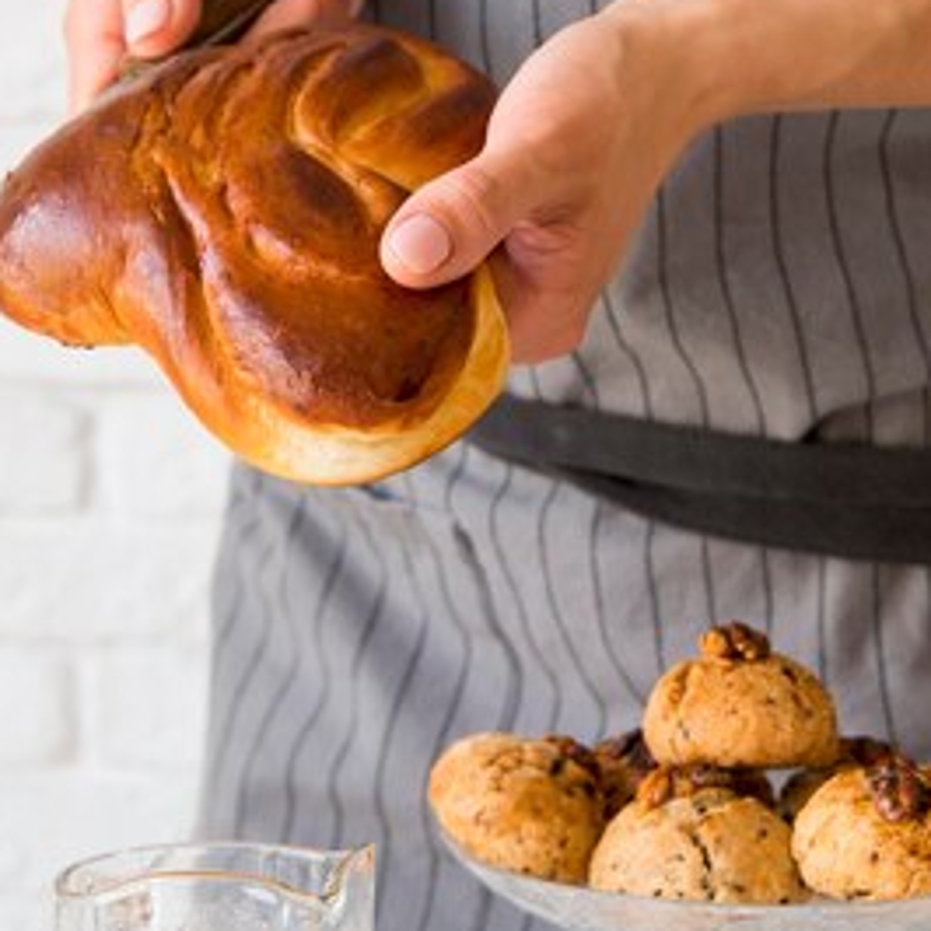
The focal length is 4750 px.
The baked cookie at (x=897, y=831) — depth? Around 151.2 cm.
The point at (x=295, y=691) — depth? Around 205.3 cm.
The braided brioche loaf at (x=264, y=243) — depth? Around 154.4 cm.
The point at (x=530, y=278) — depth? Around 162.8 cm.
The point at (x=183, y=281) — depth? Around 155.1 cm.
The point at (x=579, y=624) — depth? Around 195.3 cm.
